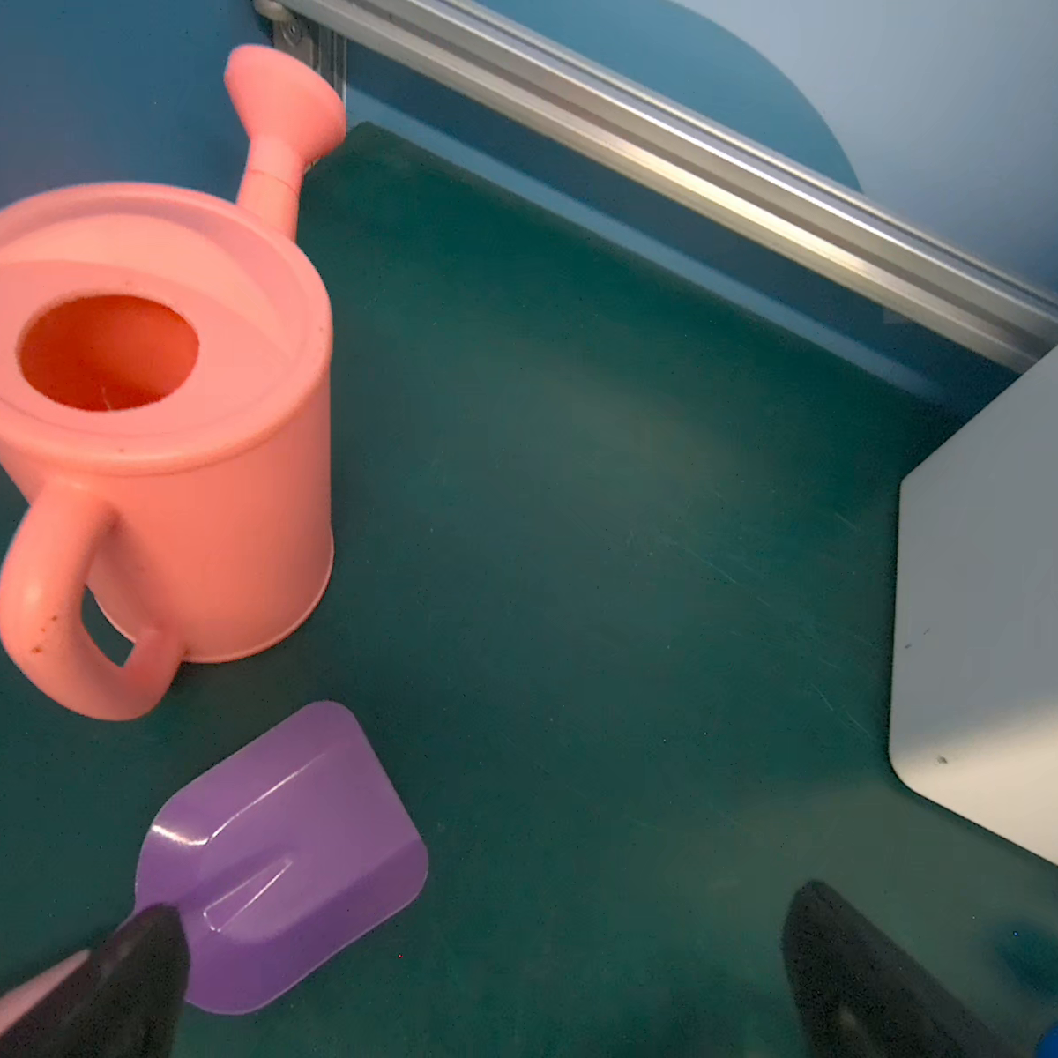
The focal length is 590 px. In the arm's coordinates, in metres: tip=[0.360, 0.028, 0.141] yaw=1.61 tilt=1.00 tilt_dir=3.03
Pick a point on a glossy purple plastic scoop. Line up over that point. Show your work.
Glossy purple plastic scoop: at (283, 860)
Where the gripper would land: (386, 933)
Offset right in the picture ≈ -0.036 m
Offset up in the picture ≈ 0.019 m
Picture right, in the arm's axes = (cos(yaw), sin(yaw)) = (cos(1.61), sin(1.61)) = (-0.039, 0.999)
Picture up, in the arm's axes = (-sin(yaw), cos(yaw)) = (-0.999, -0.039)
Move = offset right * picture right + offset up * picture up = -0.036 * (-0.039, 0.999) + 0.019 * (-0.999, -0.039) = (-0.018, -0.037) m
Goal = tip + move = (0.360, 0.028) + (-0.018, -0.037) = (0.342, -0.009) m
Distance to move = sqrt((-0.018)^2 + (-0.037)^2) = 0.041 m
Lined up before the move (within 0.02 m)? 0.041 >= 0.02, so no
